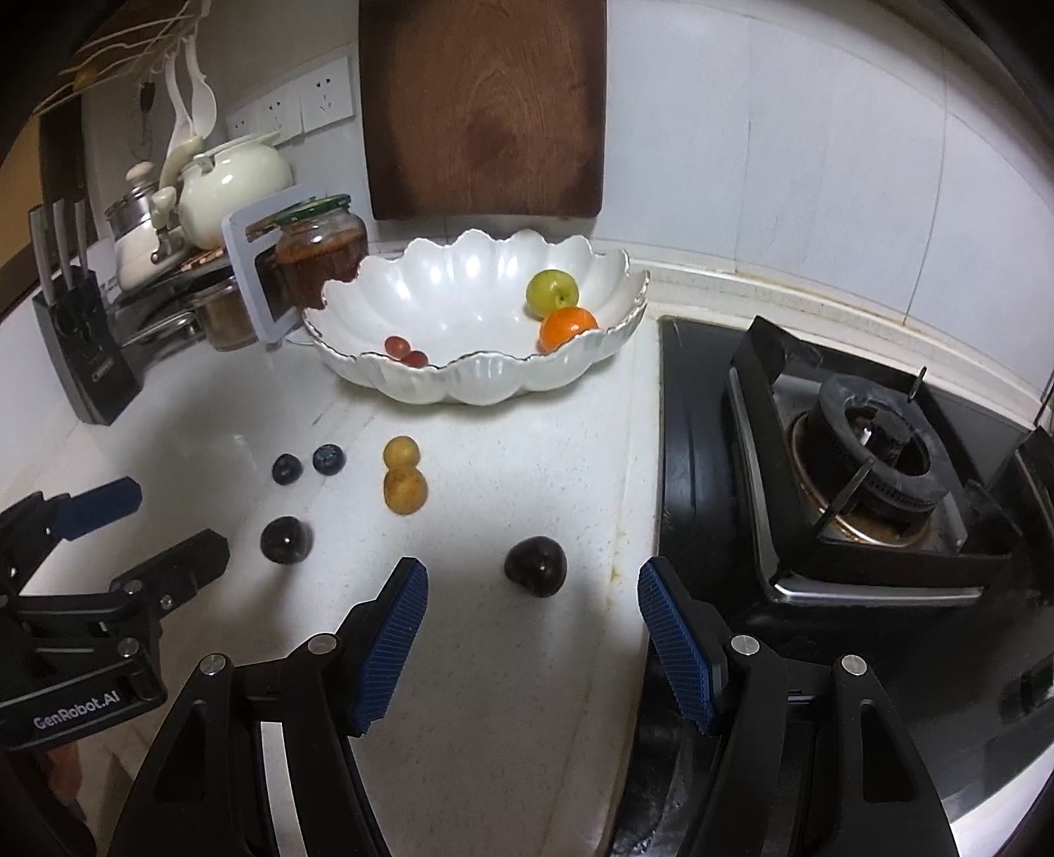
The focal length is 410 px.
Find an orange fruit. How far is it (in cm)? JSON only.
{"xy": [565, 322], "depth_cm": 29.3}
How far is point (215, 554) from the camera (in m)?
0.114
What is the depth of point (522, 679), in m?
0.158
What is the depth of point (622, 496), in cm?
23.0
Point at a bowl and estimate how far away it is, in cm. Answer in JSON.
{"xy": [452, 298], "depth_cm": 40.2}
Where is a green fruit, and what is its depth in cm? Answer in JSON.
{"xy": [551, 290], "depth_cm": 33.7}
